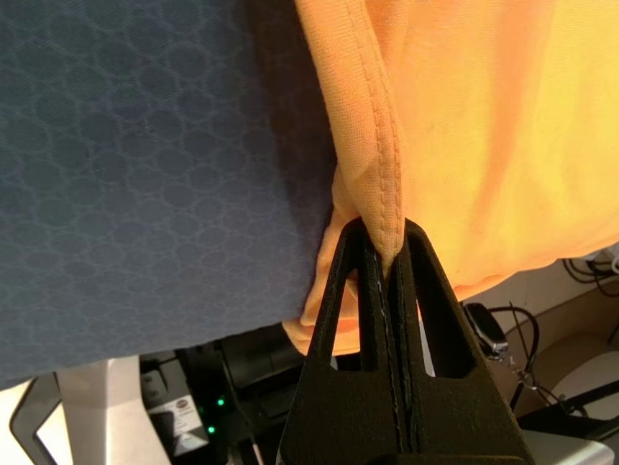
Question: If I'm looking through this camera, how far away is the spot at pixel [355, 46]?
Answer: about 3.5 inches

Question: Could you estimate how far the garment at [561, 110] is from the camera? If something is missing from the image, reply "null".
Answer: about 5.6 inches

